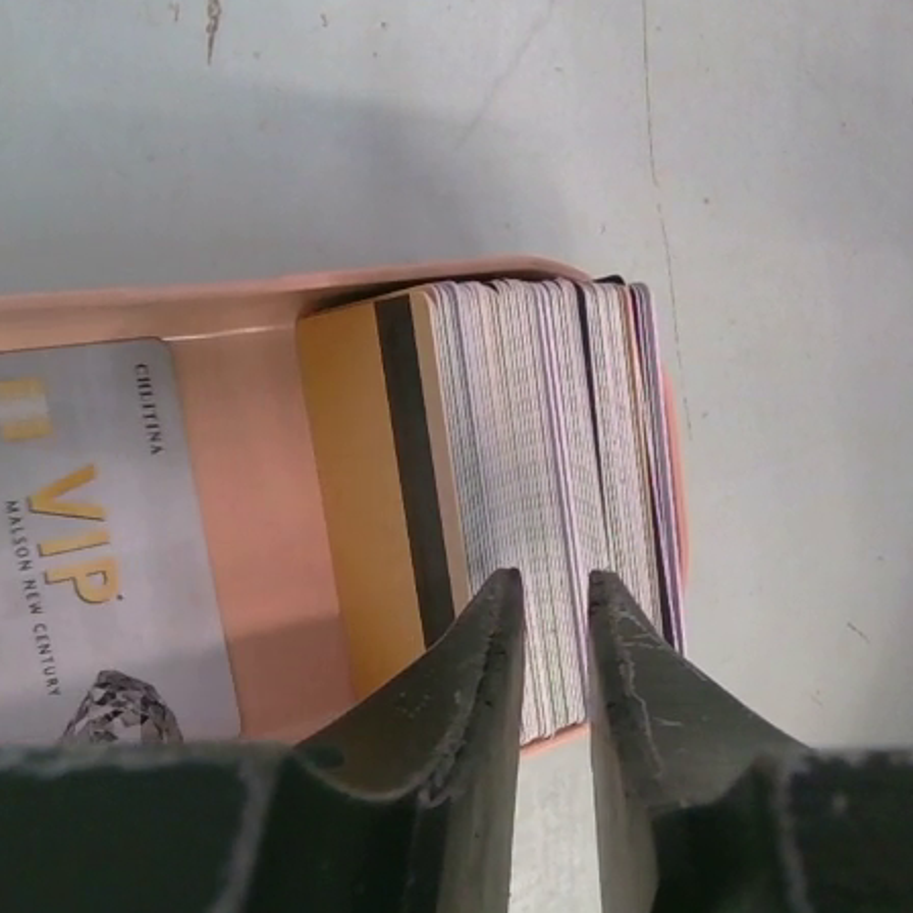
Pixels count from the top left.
The silver VIP credit card located at column 21, row 467 - right of the hand or not?
=> No.
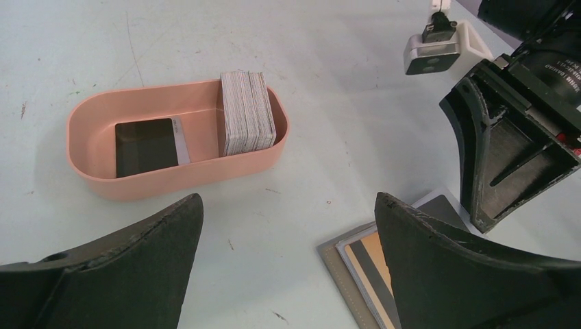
The black card located at column 144, row 137 - right of the hand or not?
=> No.
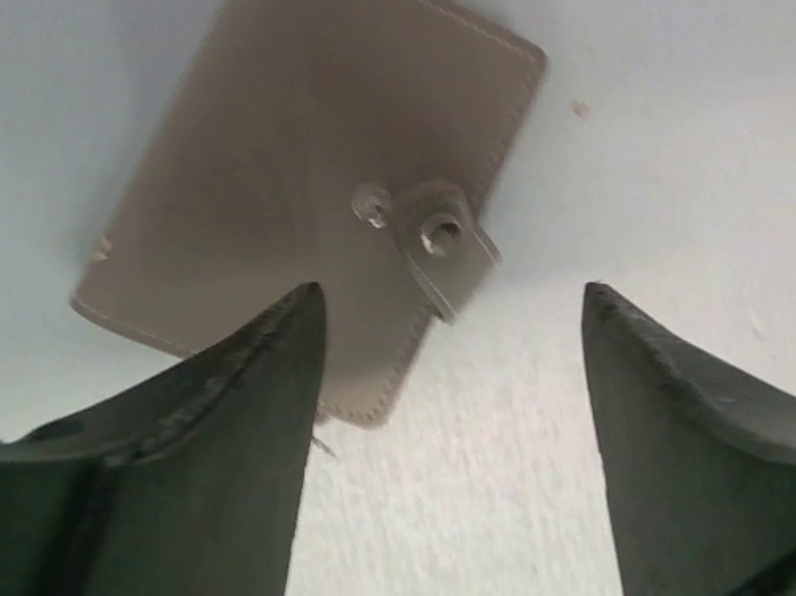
The taupe wallet located at column 360, row 87 - right of the hand or not?
=> No.
